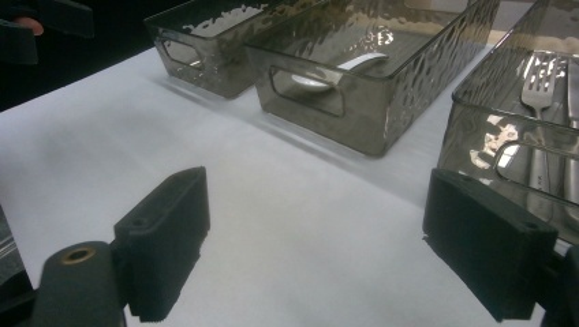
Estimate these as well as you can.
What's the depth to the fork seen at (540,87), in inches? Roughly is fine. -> 11 inches.
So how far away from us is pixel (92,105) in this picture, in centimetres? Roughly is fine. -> 40 centimetres.
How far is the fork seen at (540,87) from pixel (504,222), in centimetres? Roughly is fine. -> 31 centimetres.
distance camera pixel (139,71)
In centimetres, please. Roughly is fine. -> 46 centimetres.
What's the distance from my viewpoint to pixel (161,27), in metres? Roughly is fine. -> 0.36 metres.
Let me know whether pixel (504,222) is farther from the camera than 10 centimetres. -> No.
